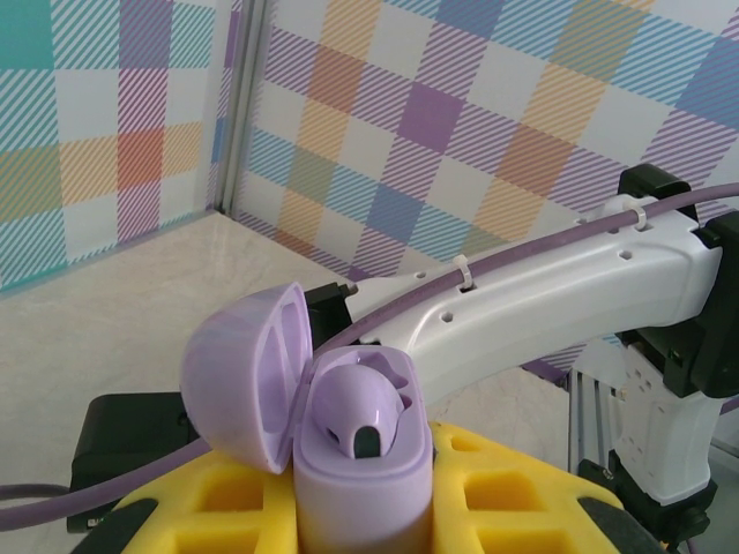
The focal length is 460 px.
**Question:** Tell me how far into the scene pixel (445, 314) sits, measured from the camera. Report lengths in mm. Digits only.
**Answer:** 214

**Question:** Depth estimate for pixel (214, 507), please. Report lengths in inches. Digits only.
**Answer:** 2.6

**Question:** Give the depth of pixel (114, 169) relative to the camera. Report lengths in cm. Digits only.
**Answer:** 65.5

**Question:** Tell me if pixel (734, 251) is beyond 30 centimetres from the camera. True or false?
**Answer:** False

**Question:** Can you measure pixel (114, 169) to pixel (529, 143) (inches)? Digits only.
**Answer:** 24.3

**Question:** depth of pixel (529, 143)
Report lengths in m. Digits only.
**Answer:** 0.686

